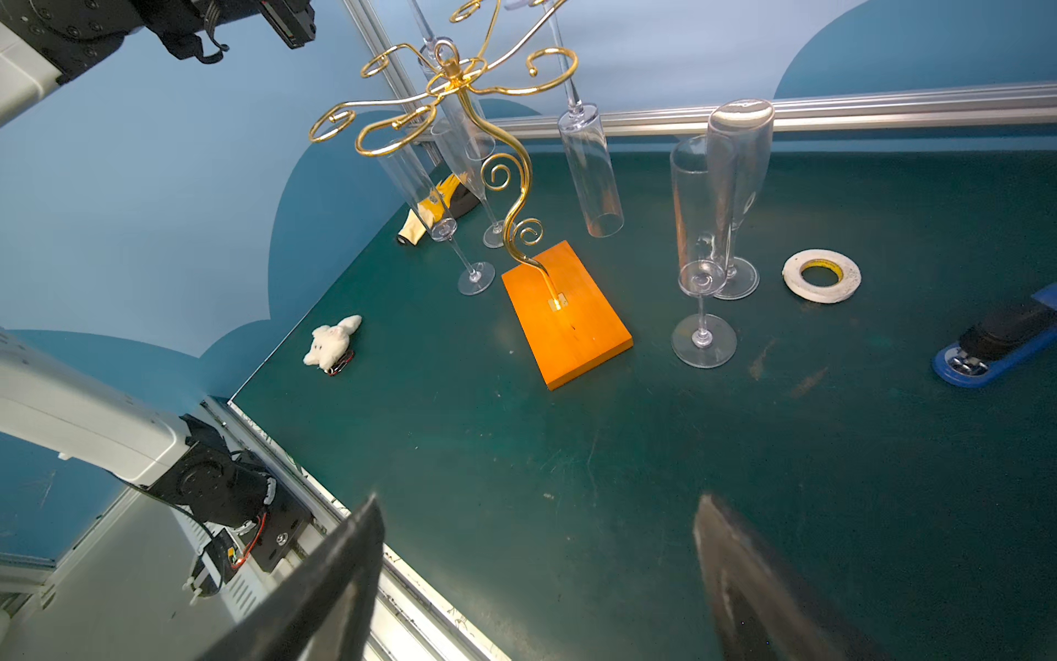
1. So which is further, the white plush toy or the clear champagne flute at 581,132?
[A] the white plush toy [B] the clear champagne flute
A
